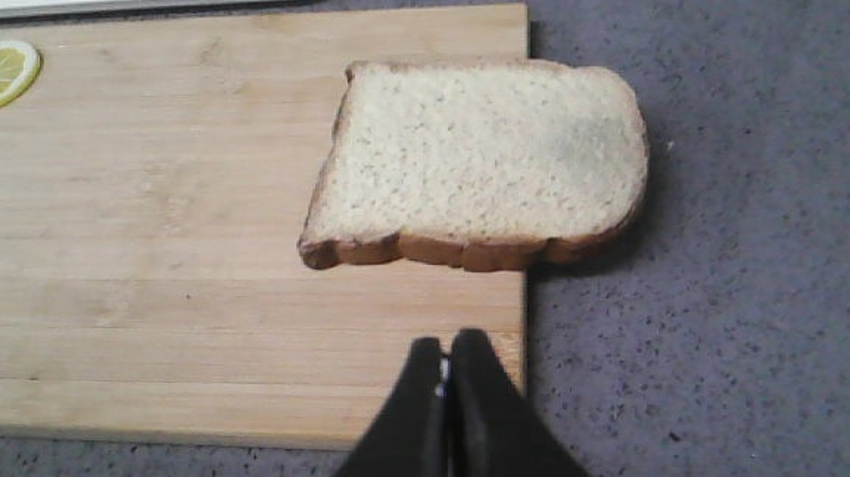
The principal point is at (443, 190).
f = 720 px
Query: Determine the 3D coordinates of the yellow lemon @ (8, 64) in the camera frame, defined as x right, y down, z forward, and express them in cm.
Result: (-24.3, -7.1, 40.9)
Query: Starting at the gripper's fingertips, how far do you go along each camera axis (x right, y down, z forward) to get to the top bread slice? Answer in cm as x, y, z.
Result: (1.2, -4.3, 18.7)
